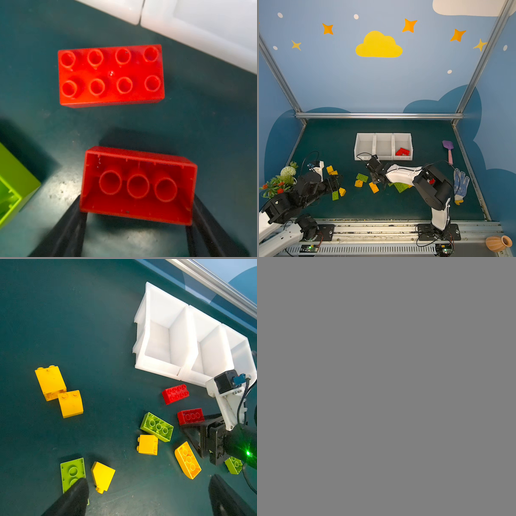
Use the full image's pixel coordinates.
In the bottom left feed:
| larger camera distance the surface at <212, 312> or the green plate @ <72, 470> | surface at <212, 312> |
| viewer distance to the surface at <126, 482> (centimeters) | 24.4 |
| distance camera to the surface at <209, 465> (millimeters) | 305 |
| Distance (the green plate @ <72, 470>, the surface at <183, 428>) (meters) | 0.225 |
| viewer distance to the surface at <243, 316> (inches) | 23.5 |
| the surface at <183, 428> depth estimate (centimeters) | 30.4 |
